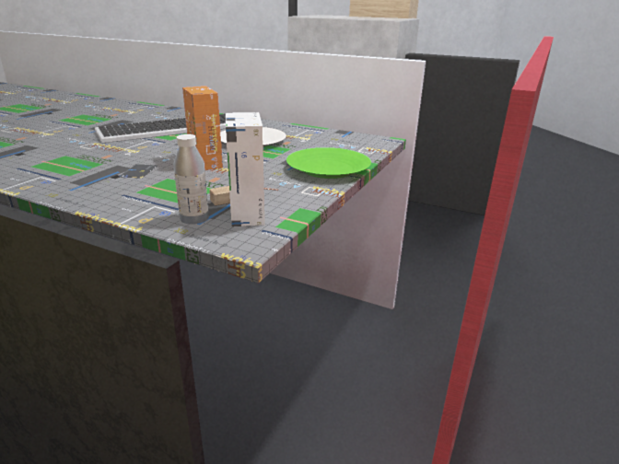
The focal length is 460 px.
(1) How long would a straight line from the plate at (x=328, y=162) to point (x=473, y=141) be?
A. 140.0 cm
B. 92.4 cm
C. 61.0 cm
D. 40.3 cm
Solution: A.
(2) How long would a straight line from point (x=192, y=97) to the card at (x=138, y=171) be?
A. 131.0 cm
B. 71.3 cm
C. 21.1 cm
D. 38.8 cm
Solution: C.
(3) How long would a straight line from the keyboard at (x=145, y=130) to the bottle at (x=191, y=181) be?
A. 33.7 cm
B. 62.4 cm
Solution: B.
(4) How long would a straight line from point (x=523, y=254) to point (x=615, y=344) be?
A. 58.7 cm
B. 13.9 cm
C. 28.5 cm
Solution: A.
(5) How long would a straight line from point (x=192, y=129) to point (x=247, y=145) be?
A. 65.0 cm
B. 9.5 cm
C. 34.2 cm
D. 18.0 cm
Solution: C.
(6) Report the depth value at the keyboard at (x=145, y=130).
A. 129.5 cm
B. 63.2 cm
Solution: A.
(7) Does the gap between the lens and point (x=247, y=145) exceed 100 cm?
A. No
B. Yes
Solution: A.
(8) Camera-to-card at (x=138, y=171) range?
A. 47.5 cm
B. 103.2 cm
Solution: B.
